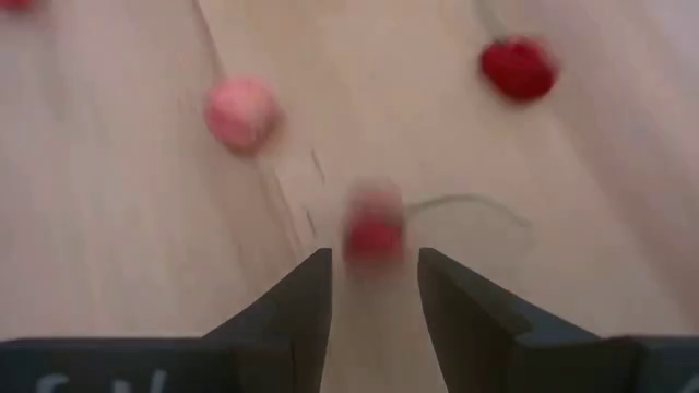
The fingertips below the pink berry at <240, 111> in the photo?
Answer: yes
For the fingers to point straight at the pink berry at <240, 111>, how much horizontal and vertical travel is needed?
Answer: 4.8 cm left and 4.1 cm up
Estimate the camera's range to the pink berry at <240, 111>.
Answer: 12.4 cm
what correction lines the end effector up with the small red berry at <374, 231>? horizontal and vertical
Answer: 0.1 cm left and 0.0 cm up
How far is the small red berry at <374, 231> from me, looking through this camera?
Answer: 12.7 cm
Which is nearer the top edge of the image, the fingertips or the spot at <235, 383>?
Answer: the fingertips
